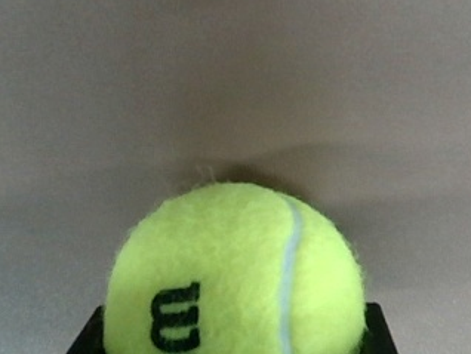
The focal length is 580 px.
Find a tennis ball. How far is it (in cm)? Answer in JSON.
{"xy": [234, 305], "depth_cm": 11.2}
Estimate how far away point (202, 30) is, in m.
0.140
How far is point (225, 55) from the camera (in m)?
0.143
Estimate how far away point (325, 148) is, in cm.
15.6
